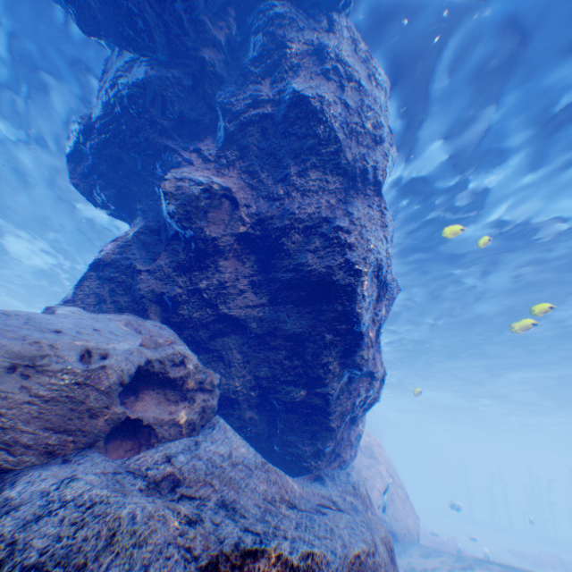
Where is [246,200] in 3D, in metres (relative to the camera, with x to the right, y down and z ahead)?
(-0.77, -1.65, 5.54)

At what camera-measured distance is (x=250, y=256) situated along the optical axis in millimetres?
5648

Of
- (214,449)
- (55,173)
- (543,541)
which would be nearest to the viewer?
(214,449)

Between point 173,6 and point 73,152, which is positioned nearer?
point 173,6

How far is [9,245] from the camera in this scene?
1928 cm

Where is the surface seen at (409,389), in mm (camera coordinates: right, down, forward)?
(14553, 12137, 33625)

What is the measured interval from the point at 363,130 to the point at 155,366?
18.9 ft

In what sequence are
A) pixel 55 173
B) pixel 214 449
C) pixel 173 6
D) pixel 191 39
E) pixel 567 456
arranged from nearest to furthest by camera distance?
pixel 214 449 < pixel 173 6 < pixel 191 39 < pixel 55 173 < pixel 567 456

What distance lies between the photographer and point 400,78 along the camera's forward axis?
7.48 meters

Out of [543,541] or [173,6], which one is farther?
[543,541]

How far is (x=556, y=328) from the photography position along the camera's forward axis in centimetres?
1672

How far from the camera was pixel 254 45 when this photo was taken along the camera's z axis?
568 centimetres

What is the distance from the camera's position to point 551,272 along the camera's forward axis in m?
12.8

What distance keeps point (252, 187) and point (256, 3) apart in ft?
11.2

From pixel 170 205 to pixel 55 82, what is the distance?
27.5ft

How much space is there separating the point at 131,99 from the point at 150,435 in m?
5.98

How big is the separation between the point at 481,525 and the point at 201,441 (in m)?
52.3

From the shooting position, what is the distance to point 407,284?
15.4 m

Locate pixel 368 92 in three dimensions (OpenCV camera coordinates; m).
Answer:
(1.72, -4.03, 5.95)

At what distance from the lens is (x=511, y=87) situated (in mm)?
7246

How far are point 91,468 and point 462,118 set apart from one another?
424 inches

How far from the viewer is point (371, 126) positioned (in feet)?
19.4

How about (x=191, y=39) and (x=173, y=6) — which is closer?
(x=173, y=6)
